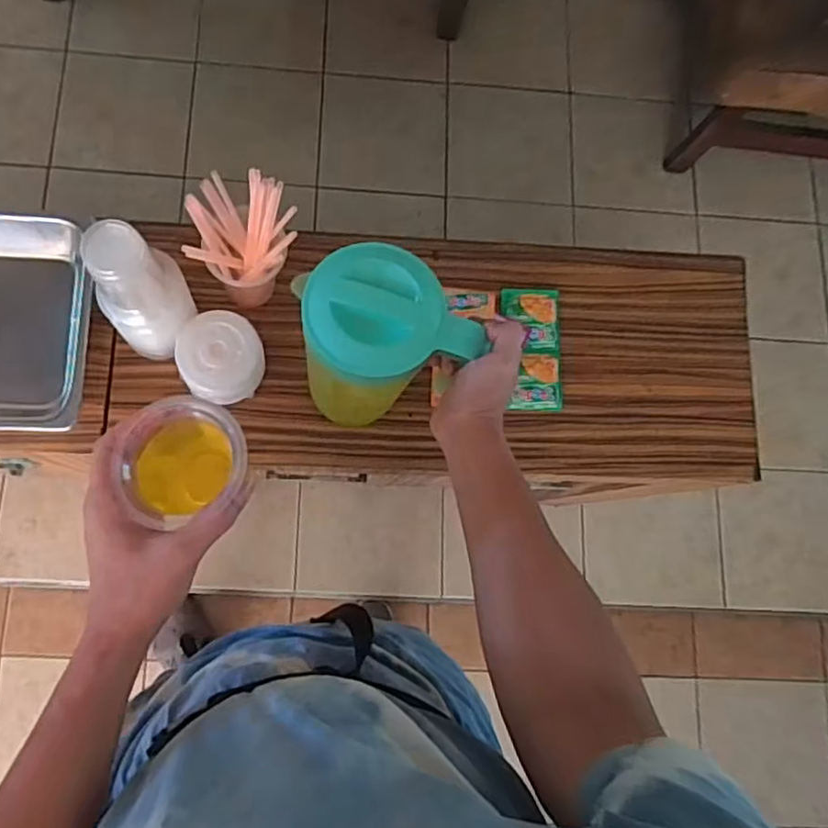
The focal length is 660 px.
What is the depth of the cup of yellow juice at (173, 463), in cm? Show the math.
Edge pixels: (180, 395), (180, 527)
Physical span: about 9.5 cm
Span in pixels = 527 - 395 = 132 px
Distance = focal length * physical span / span in pixels = 660 * 9.5 / 132 = 47.5 cm
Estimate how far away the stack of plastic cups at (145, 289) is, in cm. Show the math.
Edge pixels: (80, 239), (174, 354)
Physical span: about 15.4 cm
Span in pixels = sqrt((174 - 80)^2 + (354 - 239)^2) = 149 px
Distance = focal length * physical span / span in pixels = 660 * 15.4 / 149 = 68.2 cm
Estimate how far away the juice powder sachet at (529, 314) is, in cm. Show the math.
Edge pixels: (529, 288), (529, 353)
Physical span: about 8.0 cm
Span in pixels = 353 - 288 = 65 px
Distance = focal length * physical span / span in pixels = 660 * 8.0 / 65 = 81.2 cm
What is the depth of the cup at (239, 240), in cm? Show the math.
Edge pixels: (251, 168), (251, 307)
Physical span: about 15.3 cm
Span in pixels = 307 - 168 = 139 px
Distance = focal length * physical span / span in pixels = 660 * 15.3 / 139 = 72.6 cm
